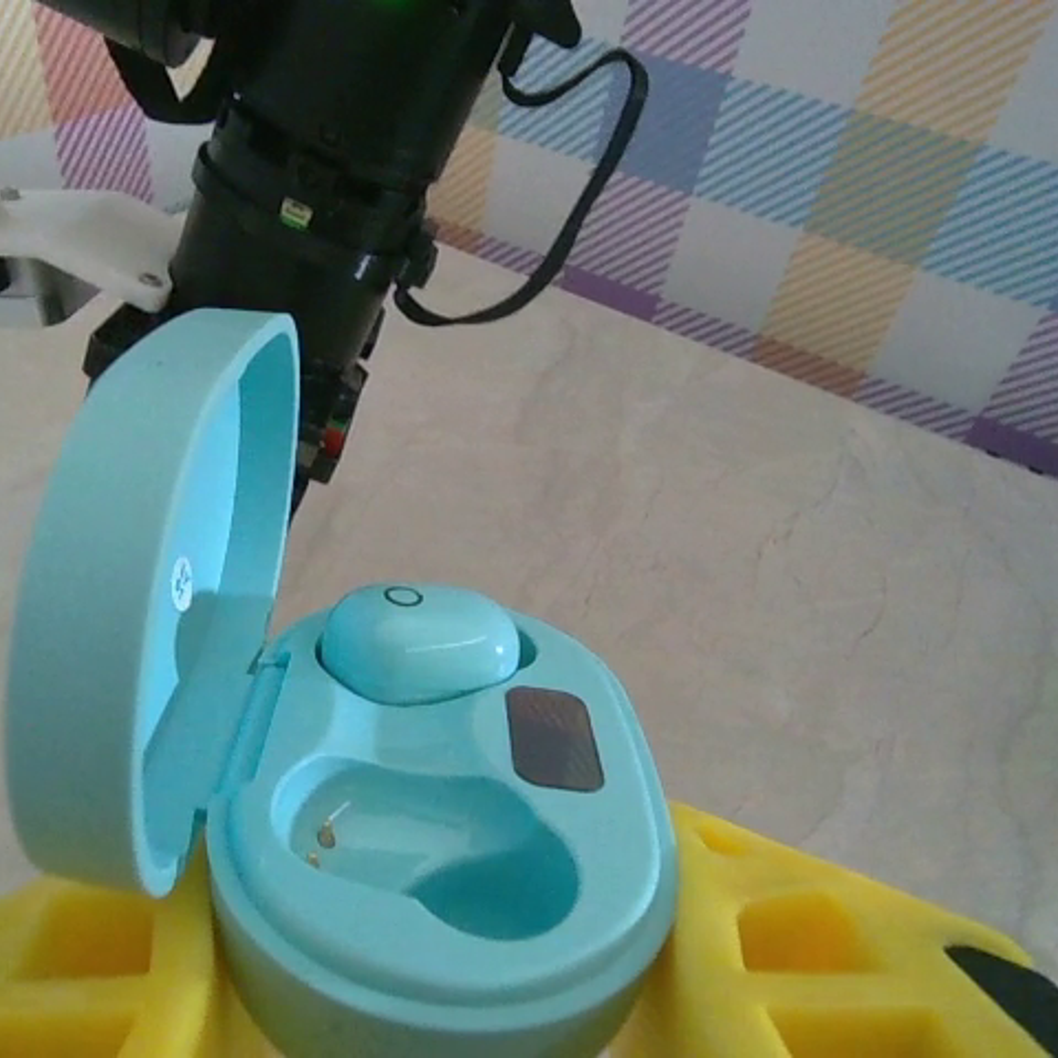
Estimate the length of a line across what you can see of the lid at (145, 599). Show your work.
True size ≈ 4.6 cm
Edges: (83, 879), (210, 311)
Apparent size = √((210 - 83)² + (879 - 311)²) = 582 px
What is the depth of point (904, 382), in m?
0.670
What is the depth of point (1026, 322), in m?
0.609
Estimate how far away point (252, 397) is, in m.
0.092
